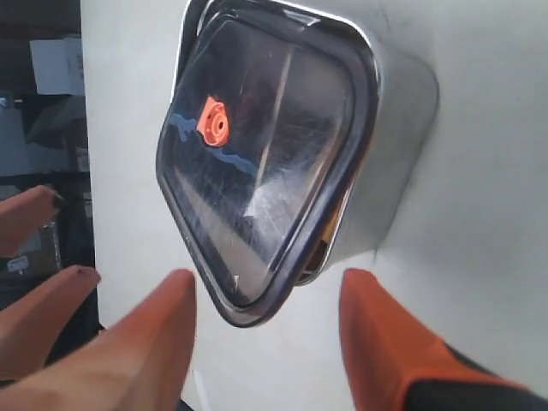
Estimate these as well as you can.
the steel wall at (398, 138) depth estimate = 22 cm.
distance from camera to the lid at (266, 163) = 23 cm.
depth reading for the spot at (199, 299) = 50 cm.
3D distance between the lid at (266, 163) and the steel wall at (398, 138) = 7 cm.
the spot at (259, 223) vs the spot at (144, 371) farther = The spot at (259, 223).
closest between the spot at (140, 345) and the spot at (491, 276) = The spot at (140, 345).
